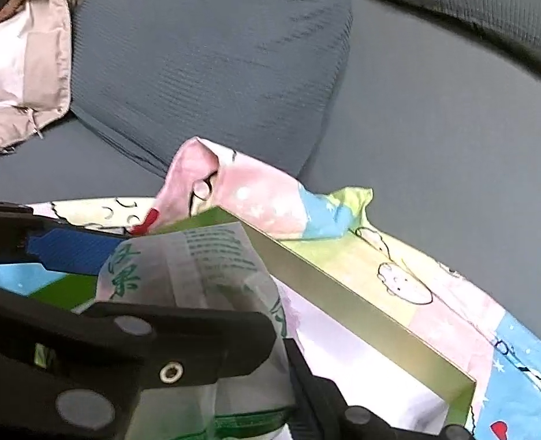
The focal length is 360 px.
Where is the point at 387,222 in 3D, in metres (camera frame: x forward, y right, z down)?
(0.510, 0.175, 0.000)

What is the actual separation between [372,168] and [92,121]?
441 mm

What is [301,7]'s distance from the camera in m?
0.358

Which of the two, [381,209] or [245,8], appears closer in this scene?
[245,8]

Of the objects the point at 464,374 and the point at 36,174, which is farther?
the point at 36,174

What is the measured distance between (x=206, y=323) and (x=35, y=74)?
61.1cm

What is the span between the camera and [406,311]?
0.382 metres

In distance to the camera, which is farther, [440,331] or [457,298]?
[457,298]

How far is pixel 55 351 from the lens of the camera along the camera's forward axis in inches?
1.75

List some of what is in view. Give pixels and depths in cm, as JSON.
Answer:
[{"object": "pale jacket", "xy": [22, 69], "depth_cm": 45.3}, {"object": "box wall", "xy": [357, 306], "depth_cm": 26.7}]

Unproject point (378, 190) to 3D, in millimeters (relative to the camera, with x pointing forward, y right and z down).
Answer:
(510, 162, -45)

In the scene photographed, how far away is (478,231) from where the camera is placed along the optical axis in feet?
1.426

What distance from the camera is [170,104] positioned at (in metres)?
0.414

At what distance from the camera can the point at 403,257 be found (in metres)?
0.467

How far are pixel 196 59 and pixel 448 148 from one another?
34.9 centimetres

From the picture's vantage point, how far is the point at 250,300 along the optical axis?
0.330 ft

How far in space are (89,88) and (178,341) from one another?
1.806ft

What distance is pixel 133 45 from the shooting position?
0.430 metres
